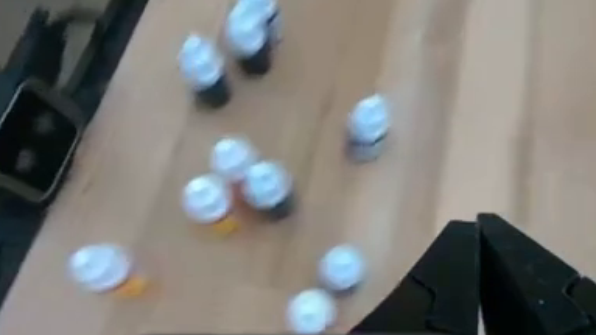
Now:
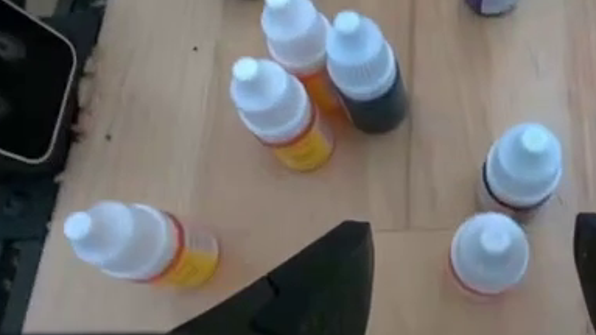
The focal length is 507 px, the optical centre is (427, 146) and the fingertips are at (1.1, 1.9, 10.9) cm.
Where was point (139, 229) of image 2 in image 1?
[112, 263]
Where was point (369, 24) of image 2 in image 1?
[274, 173]
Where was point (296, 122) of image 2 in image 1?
[218, 213]
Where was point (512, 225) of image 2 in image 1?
[321, 301]
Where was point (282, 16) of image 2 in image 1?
[224, 155]
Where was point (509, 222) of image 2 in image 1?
[319, 300]
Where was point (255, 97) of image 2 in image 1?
[198, 199]
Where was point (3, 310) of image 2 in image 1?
out of view
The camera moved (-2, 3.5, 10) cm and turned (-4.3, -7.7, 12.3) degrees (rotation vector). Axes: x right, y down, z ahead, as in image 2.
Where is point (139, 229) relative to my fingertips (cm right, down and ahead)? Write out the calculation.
Match in image 1: (112, 263)
Lens distortion: small
Corrected for the turn = (112, 263) rotated by (4.3, 7.7, -12.3) degrees = (229, 269)
Disparity in x = 229 - 139 = 90 px
Pixels from centre = 229 - 427 = -198 px
Depth = (focal length · move right - pixels from centre · move ahead) / disparity = (507 · (-2) - (-198) · 10) / 90 = (-1014 - (-1980)) / 90 = 966 / 90 = 10.7 cm
Right of the camera = (x - centre x) · depth / focal length = (139 - 427) · 10.7 / 507 = -6.1 cm
Down from the camera = (y - centre y) · depth / focal length = (229 - 146) · 10.7 / 507 = 1.8 cm
Offset = (right, down, depth) - fingertips = (-6.1, 1.8, 10.7) - (1.1, 1.9, 10.9) = (-7.2, -0.1, -0.2) cm
Between the fingers? no
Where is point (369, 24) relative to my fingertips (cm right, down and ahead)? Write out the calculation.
Match in image 1: (274, 173)
Lens distortion: small
Corrected for the turn = (274, 173) rotated by (4.3, 7.7, -12.3) degrees = (351, 159)
Disparity in y = 159 - 24 = 135 px
Pixels from centre = 159 - 146 = 13 px
Depth = (focal length · move down - pixels from centre · move ahead) / disparity = (507 · 3.5 - 13 · 10) / 135 = (1774.5 - 130) / 135 = 1644.5 / 135 = 12.2 cm
Right of the camera = (x - centre x) · depth / focal length = (369 - 427) · 12.2 / 507 = -1.4 cm
Down from the camera = (y - centre y) · depth / focal length = (24 - 146) · 12.2 / 507 = -2.9 cm
Offset = (right, down, depth) - fingertips = (-1.4, -2.9, 12.2) - (1.1, 1.9, 10.9) = (-2.5, -4.8, 1.3) cm
Between the fingers? no
